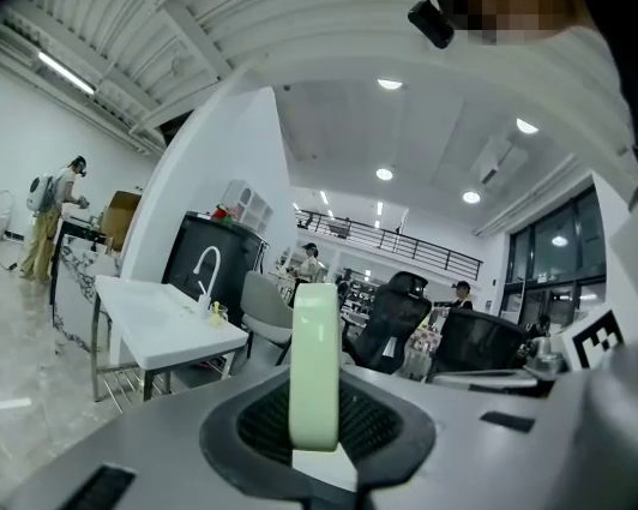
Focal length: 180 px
Q1. How far does the camera sit from the surface at (x=256, y=205)?
A1. About 2.90 meters.

Q2. How far does the camera sit from the surface at (x=312, y=196)?
A2. About 7.73 meters.

Q3. How far does the camera sit from the surface at (x=357, y=305)?
A3. About 6.20 meters.

Q4. How far does the camera sit from the surface at (x=407, y=309)?
A4. About 1.30 meters.

Q5. How far does the camera sit from the surface at (x=371, y=196)?
A5. About 7.10 meters.

Q6. How far does the camera sit from the surface at (x=423, y=175)?
A6. About 5.74 meters.

